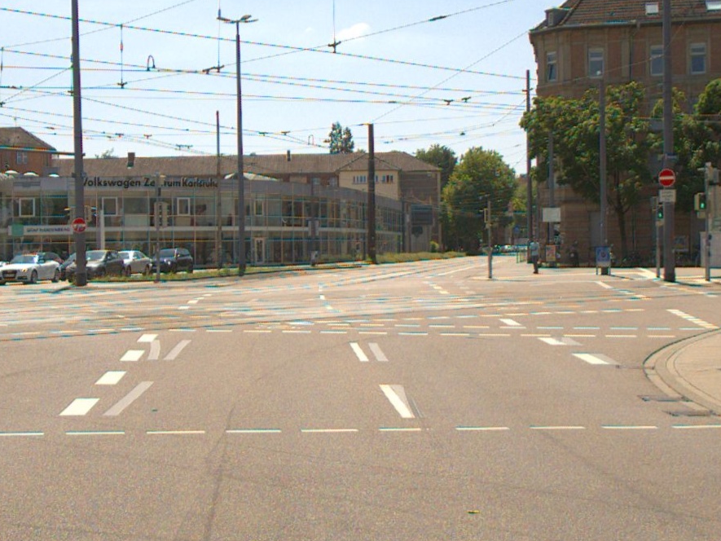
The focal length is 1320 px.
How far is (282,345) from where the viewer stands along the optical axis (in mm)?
20961

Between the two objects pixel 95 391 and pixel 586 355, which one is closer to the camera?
pixel 95 391

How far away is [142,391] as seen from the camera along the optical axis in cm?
1479

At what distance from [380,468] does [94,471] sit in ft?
6.81

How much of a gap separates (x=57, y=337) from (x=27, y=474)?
13.1 m

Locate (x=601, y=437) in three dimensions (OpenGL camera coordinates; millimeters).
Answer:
(2054, -1363, -11470)

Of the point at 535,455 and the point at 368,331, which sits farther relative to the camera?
the point at 368,331

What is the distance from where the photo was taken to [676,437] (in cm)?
1157

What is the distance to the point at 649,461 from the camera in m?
10.3

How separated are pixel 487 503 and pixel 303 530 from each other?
1535 millimetres

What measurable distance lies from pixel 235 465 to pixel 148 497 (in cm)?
136

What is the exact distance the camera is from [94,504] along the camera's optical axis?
811 cm

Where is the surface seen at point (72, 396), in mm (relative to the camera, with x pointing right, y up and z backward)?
(-3151, -1319, -14228)

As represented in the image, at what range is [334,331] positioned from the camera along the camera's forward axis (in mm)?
23707

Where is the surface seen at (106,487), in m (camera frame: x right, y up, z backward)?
(-1.68, -1.37, -8.62)

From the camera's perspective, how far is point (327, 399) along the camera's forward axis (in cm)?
1416

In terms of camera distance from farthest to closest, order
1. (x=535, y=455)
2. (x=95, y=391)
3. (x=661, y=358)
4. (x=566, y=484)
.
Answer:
(x=661, y=358) > (x=95, y=391) > (x=535, y=455) > (x=566, y=484)

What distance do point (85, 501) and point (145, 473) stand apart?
3.55ft

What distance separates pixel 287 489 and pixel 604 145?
74.0m

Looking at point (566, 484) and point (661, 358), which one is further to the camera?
point (661, 358)

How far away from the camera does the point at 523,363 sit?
60.5 feet

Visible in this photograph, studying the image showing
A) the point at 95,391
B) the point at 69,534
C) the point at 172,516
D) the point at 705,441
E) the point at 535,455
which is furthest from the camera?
the point at 95,391

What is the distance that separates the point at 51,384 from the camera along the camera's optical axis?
15448mm
